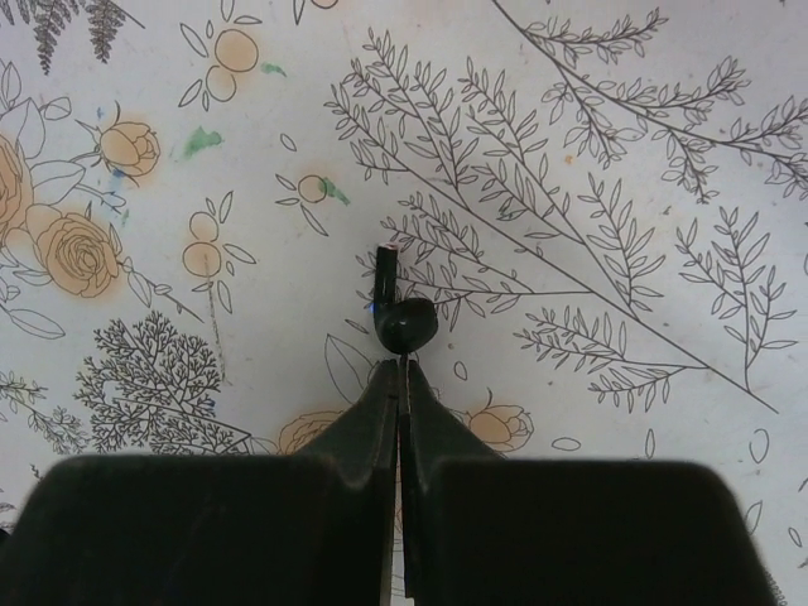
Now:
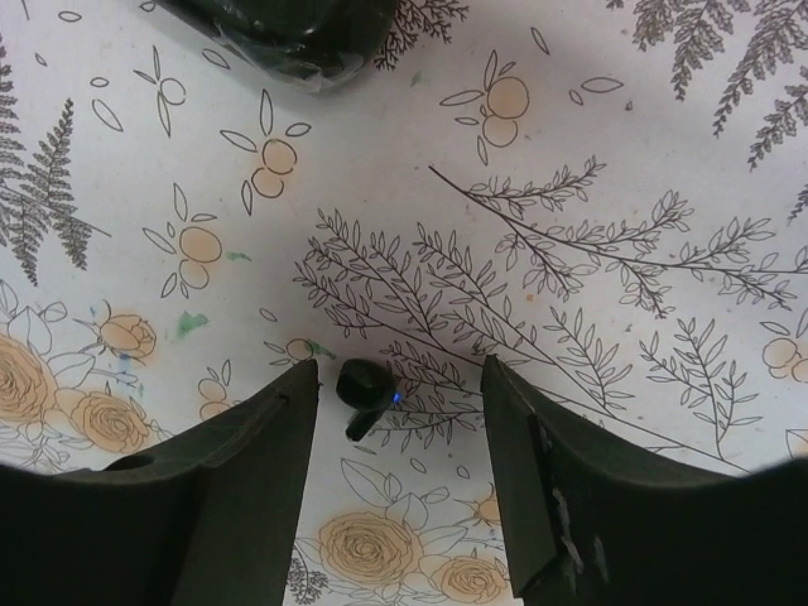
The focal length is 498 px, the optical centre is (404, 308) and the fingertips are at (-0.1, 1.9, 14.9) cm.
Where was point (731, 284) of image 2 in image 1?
[780, 173]
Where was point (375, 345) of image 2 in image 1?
[395, 194]
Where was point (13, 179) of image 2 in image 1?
out of view
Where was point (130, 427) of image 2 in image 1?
[100, 263]
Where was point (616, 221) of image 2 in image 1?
[670, 83]
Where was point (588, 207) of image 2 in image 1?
[644, 64]
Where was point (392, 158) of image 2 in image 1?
out of view
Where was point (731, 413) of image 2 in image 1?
[764, 332]
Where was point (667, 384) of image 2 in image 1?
[699, 285]
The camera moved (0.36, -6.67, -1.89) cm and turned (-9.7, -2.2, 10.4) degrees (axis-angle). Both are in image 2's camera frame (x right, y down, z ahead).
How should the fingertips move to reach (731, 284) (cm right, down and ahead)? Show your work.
Same point in image 1: (780, 173)
Lens distortion: small
Without the rotation = (780, 173) rotated by (9.7, 2.2, -10.4) degrees = (800, -6)
Shift in y = -6 - 284 = -290 px
Pixels from centre = -6 - 308 = -314 px
Depth = (focal length * move down - pixels from centre * move ahead) / shift = (498 * (-6.67) - (-314) * (-1.89)) / (-290) = (-3321.66 - 593.46) / (-290) = -3915.12 / (-290) = 13.5 cm
Right of the camera = (x - centre x) * depth / focal length = (731 - 404) * 13.5 / 498 = 8.9 cm
Down from the camera = (y - centre y) * depth / focal length = (284 - 308) * 13.5 / 498 = -0.7 cm
From the fingertips = (right, down, depth) - fingertips = (8.9, -0.7, 13.5) - (-0.1, 1.9, 14.9) = (9.0, -2.6, -1.4) cm
Between the fingers? no
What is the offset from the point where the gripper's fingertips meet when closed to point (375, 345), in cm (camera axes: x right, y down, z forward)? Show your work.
Same point in image 1: (395, 194)
Lens distortion: small
Without the rotation = (395, 194) rotated by (9.7, 2.2, -10.4) degrees = (385, 103)
Shift in y = 103 - 345 = -242 px
Pixels from centre = 103 - 308 = -205 px
Depth = (focal length * move down - pixels from centre * move ahead) / shift = (498 * (-6.67) - (-205) * (-1.89)) / (-242) = (-3321.66 - 387.45) / (-242) = -3709.11 / (-242) = 15.3 cm
Right of the camera = (x - centre x) * depth / focal length = (375 - 404) * 15.3 / 498 = -0.9 cm
Down from the camera = (y - centre y) * depth / focal length = (345 - 308) * 15.3 / 498 = 1.1 cm
From the fingertips = (right, down, depth) - fingertips = (-0.9, 1.1, 15.3) - (-0.1, 1.9, 14.9) = (-0.8, -0.8, 0.4) cm
Between the fingers? maybe
